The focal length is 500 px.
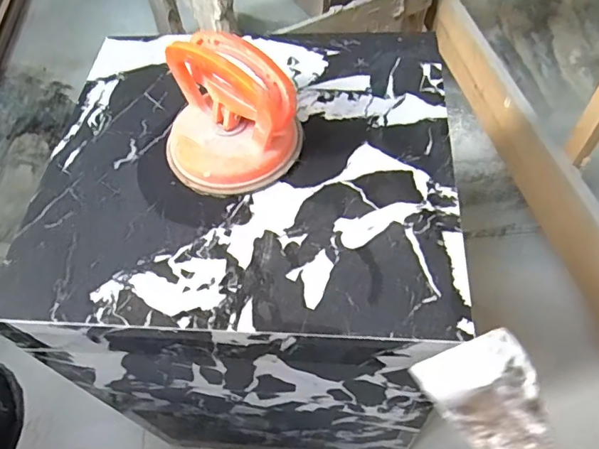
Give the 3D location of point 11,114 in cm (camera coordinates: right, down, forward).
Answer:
(-70.6, -26.9, 121.5)

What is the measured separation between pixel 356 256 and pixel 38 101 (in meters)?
1.185

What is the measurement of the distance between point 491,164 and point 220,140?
0.793 meters

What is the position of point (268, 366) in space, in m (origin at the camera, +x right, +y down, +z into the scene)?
(-0.025, 0.115, 0.401)

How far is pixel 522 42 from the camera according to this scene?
1236 millimetres

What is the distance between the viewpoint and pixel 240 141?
404 millimetres

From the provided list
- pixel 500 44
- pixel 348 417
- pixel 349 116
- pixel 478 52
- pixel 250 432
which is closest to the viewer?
pixel 349 116

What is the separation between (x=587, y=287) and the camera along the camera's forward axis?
2.325ft

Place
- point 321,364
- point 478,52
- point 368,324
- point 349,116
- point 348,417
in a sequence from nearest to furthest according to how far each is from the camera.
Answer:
point 368,324 < point 321,364 < point 349,116 < point 348,417 < point 478,52

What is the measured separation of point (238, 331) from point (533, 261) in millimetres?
729

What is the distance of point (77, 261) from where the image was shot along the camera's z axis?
38.2cm

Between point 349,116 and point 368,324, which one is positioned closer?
point 368,324

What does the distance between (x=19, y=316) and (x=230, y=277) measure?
0.157 meters

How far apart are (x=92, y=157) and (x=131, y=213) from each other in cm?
8.0

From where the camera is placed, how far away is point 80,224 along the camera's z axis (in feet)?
1.324

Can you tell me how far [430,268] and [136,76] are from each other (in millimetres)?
345

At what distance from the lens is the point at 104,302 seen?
0.362 metres

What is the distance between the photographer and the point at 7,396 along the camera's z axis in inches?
19.97

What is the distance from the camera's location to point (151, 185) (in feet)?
1.371

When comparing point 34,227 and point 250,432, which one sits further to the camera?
point 250,432

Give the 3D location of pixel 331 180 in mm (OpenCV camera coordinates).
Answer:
(26, -36, 406)

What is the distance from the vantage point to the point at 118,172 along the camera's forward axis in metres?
0.431
